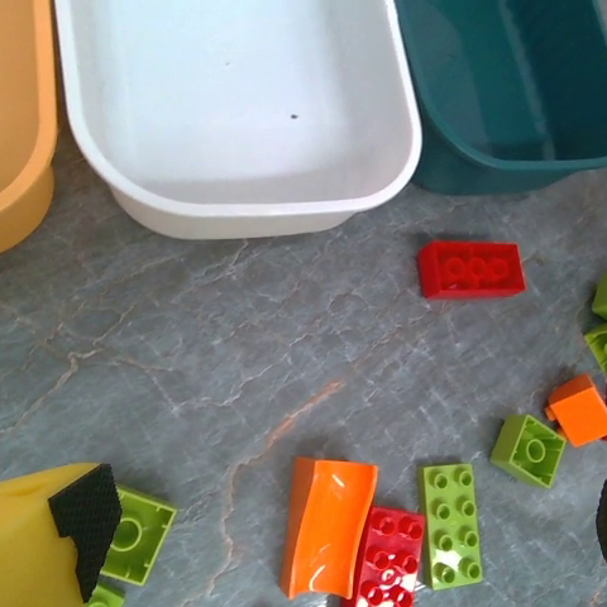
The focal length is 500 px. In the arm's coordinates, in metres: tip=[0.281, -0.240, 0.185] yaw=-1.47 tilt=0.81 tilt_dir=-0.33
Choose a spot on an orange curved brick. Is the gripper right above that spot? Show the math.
Orange curved brick: at (326, 525)
Where the gripper would land: (223, 459)
Offset right in the picture ≈ 0.046 m
Offset up in the picture ≈ -0.030 m
Picture right, in the arm's axes = (cos(yaw), sin(yaw)) = (cos(-1.47), sin(-1.47)) = (0.101, -0.995)
Picture up, in the arm's axes = (-sin(yaw), cos(yaw)) = (0.995, 0.101)
Move = offset right × picture right + offset up × picture up = 0.046 × (0.101, -0.995) + (-0.030) × (0.995, 0.101) = (-0.025, -0.049) m
Goal = tip + move = (0.281, -0.240) + (-0.025, -0.049) = (0.256, -0.289) m
Length of the move = √((-0.025)² + (-0.049)²) = 0.055 m
Lined up (within 0.02 m)? 0.055 ≥ 0.02, so no
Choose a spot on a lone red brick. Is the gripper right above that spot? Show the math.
Lone red brick: at (469, 268)
Where the gripper would land: (223, 459)
Offset right in the picture ≈ 0.139 m
Offset up in the picture ≈ 0.111 m
Picture right, in the arm's axes = (cos(yaw), sin(yaw)) = (cos(-1.47), sin(-1.47)) = (0.101, -0.995)
Picture up, in the arm's axes = (-sin(yaw), cos(yaw)) = (0.995, 0.101)
Move = offset right × picture right + offset up × picture up = 0.139 × (0.101, -0.995) + 0.111 × (0.995, 0.101) = (0.124, -0.127) m
Goal = tip + move = (0.281, -0.240) + (0.124, -0.127) = (0.405, -0.367) m
Length of the move = √(0.124² + (-0.127)²) = 0.177 m
Lined up (within 0.02 m)? 0.177 ≥ 0.02, so no
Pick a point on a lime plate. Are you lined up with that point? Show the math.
Lime plate: at (450, 525)
Where the gripper would land: (223, 459)
Offset right in the picture ≈ 0.123 m
Offset up in the picture ≈ -0.038 m
Picture right, in the arm's axes = (cos(yaw), sin(yaw)) = (cos(-1.47), sin(-1.47)) = (0.101, -0.995)
Picture up, in the arm's axes = (-sin(yaw), cos(yaw)) = (0.995, 0.101)
Move = offset right × picture right + offset up × picture up = 0.123 × (0.101, -0.995) + (-0.038) × (0.995, 0.101) = (-0.025, -0.126) m
Goal = tip + move = (0.281, -0.240) + (-0.025, -0.126) = (0.256, -0.366) m
Length of the move = √((-0.025)² + (-0.126)²) = 0.128 m
Lined up (within 0.02 m)? 0.128 ≥ 0.02, so no
